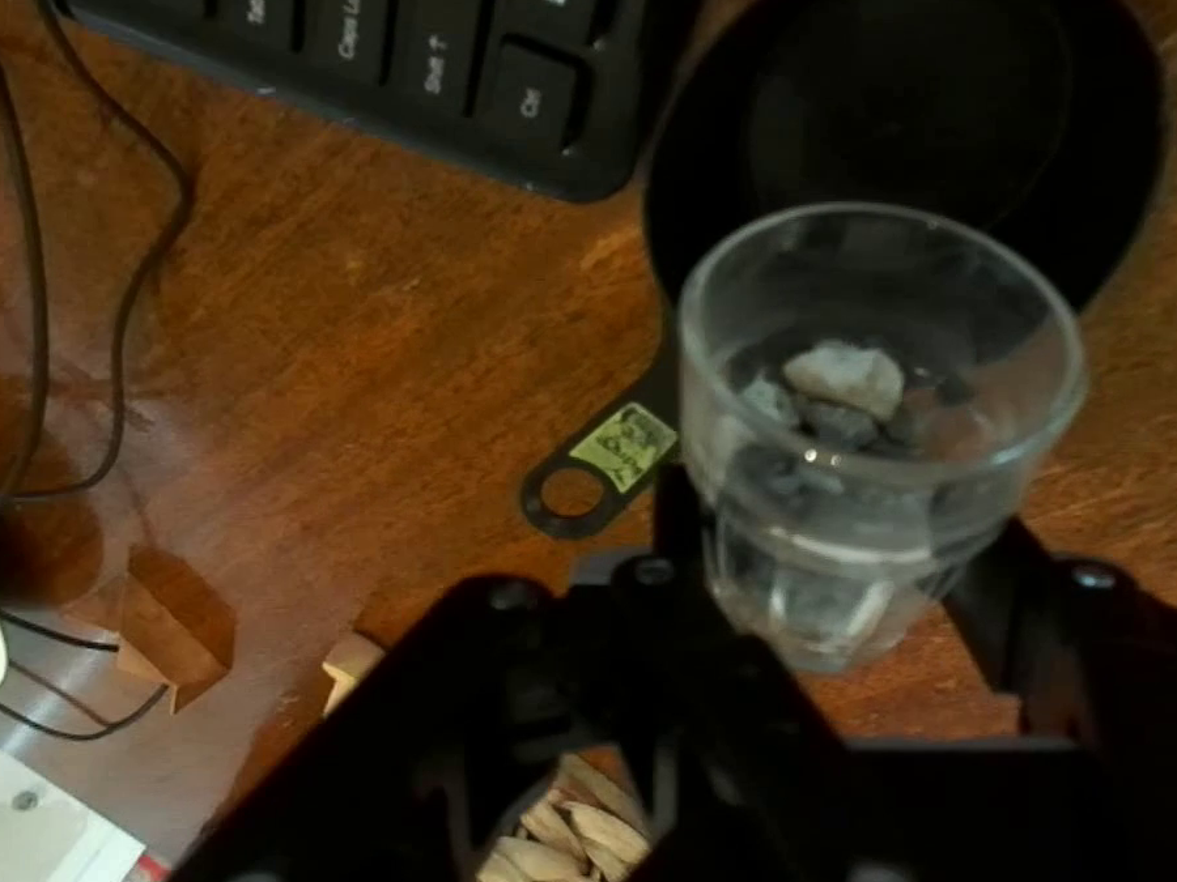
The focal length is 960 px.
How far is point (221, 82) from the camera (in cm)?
23.6
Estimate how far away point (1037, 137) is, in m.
0.187
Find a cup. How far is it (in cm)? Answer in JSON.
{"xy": [884, 353], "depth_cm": 15.1}
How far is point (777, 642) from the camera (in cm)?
15.5
